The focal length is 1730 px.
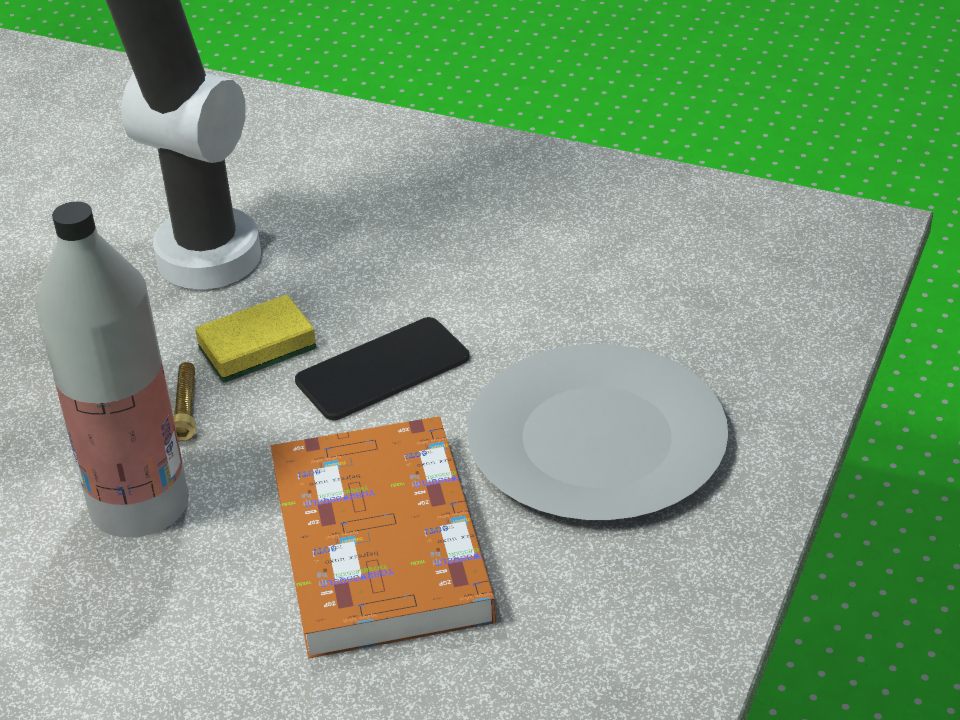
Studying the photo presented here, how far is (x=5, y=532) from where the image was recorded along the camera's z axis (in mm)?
1499

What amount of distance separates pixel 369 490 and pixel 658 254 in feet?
1.503

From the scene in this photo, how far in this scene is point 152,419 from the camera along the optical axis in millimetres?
1423

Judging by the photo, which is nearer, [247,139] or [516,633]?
[516,633]

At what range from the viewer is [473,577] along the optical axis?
1.397 m

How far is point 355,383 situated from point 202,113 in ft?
0.957

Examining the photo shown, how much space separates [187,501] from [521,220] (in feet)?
1.667

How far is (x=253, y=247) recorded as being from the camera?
1.758 m

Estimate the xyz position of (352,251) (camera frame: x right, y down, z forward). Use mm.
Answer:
(-132, -113, 1793)

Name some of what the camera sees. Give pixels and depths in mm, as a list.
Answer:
- sponge [255, 338]: 1647 mm
- phone [381, 368]: 1635 mm

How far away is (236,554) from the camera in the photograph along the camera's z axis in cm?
146.8

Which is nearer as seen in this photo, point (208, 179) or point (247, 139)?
point (208, 179)

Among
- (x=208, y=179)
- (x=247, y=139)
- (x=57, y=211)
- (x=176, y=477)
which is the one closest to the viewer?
(x=57, y=211)

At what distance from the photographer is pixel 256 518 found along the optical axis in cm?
150.0

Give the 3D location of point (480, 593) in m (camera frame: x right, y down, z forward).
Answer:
(0.000, 0.187, 1.384)

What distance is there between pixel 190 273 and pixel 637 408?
479mm

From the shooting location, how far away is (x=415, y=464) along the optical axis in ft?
4.924

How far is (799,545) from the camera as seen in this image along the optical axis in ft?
4.764
